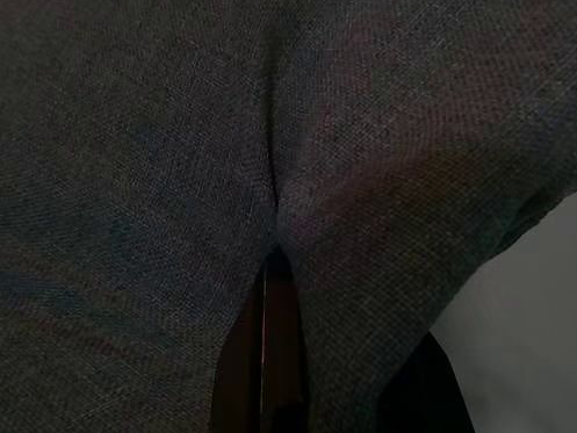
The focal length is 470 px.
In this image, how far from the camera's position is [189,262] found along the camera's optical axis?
0.103 m

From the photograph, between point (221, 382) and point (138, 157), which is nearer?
point (221, 382)

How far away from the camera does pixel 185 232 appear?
0.339ft

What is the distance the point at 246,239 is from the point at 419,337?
4.7 cm

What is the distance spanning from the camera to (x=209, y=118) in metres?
0.106

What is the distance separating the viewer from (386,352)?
6.5 centimetres

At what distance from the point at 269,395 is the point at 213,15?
0.288ft

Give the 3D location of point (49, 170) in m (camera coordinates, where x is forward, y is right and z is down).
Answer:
(0.107, -0.055, -0.011)

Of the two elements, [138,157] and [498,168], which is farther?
[138,157]

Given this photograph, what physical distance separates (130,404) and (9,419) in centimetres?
2.3

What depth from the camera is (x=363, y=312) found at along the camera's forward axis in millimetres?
67

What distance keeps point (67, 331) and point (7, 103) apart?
0.058 m

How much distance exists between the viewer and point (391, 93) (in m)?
0.088

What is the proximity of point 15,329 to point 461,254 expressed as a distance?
0.301 feet

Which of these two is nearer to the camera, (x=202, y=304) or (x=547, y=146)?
(x=547, y=146)

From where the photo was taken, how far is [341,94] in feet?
0.308

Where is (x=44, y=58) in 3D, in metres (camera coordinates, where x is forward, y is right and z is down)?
(0.113, -0.061, -0.039)

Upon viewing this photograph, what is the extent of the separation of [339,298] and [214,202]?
45 mm

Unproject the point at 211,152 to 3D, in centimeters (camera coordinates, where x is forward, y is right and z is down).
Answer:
(10.5, -1.7, -1.4)

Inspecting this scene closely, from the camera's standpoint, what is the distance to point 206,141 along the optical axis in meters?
0.106

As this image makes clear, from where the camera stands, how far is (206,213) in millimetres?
104
